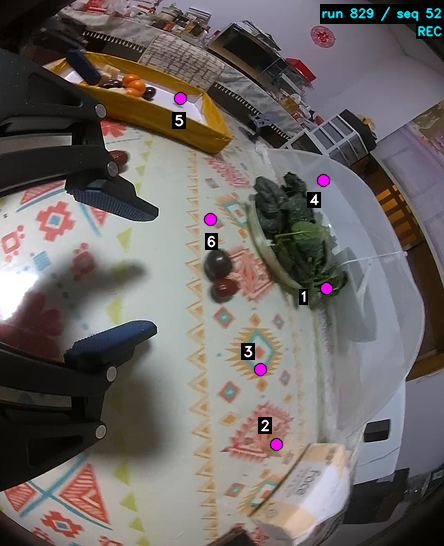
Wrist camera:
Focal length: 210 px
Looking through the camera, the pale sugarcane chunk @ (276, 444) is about 15 centimeters away.
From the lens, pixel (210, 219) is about 24 centimeters away.
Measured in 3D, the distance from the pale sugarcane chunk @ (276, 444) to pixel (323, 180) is 53 centimeters.
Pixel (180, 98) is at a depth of 36 centimeters.
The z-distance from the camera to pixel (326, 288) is 27 centimeters.
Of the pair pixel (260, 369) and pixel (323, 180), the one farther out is pixel (323, 180).
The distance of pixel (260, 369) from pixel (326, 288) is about 16 centimeters.
